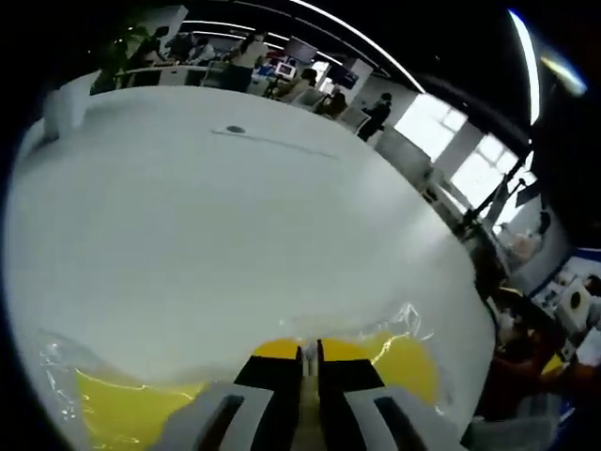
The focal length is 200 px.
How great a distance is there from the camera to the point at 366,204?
1.095 ft

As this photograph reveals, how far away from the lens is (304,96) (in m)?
1.87

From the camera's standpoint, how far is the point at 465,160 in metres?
2.94

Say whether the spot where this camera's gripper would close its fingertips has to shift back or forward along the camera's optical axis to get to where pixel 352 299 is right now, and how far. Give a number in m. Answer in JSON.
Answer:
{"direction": "forward", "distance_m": 0.051}

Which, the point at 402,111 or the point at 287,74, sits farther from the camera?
the point at 402,111

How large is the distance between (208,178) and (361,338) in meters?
0.22

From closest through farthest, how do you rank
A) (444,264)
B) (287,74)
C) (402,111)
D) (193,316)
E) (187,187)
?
1. (193,316)
2. (187,187)
3. (444,264)
4. (287,74)
5. (402,111)

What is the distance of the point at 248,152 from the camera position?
26.6 cm

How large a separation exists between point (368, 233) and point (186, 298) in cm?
23.3

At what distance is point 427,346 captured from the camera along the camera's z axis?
0.581ft

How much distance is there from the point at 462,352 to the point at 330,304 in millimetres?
243

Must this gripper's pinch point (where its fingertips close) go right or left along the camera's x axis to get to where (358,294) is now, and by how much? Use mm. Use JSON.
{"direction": "right", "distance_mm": 48}

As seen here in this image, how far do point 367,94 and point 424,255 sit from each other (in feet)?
20.64

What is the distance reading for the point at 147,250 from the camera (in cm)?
11.0

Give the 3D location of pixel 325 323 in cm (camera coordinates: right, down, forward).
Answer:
(1.2, 6.4, 14.6)

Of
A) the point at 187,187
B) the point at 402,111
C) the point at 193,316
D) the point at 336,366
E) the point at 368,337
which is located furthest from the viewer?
the point at 402,111

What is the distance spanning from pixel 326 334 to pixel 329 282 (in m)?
0.05

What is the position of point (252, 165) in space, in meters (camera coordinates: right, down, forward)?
(-0.079, -0.102, 0.246)

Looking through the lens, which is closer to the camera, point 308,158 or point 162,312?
point 162,312

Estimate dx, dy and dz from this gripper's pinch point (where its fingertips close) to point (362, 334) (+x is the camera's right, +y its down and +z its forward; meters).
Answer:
(0.044, 0.023, 0.019)

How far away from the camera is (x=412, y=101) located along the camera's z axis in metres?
3.60

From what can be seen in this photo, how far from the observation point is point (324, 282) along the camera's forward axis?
0.17 m

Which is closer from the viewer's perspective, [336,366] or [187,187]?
[336,366]

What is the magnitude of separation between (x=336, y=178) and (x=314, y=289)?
0.812 ft

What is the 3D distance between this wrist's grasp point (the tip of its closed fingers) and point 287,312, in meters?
0.02

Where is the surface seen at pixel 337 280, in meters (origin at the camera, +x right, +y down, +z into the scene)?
(0.025, 0.036, 0.183)

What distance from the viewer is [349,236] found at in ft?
0.79
